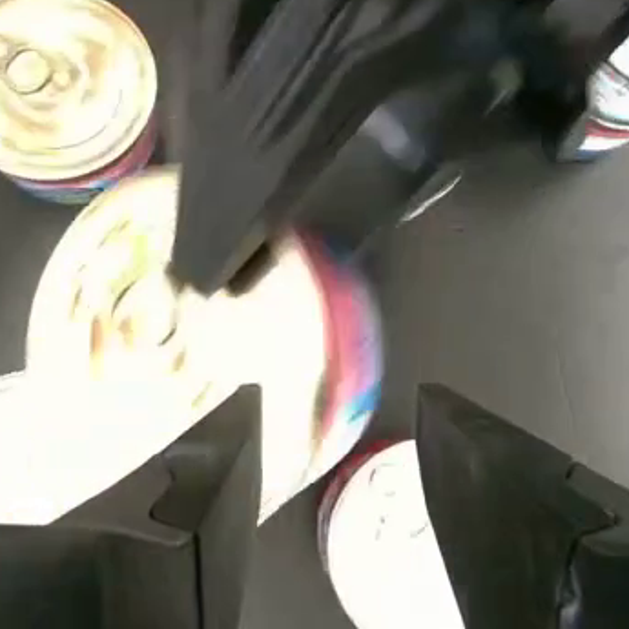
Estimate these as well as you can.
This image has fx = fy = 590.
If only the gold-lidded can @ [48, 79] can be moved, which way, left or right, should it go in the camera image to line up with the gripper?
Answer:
Right.
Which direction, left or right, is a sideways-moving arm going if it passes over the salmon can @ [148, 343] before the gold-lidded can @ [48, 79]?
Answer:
Left.
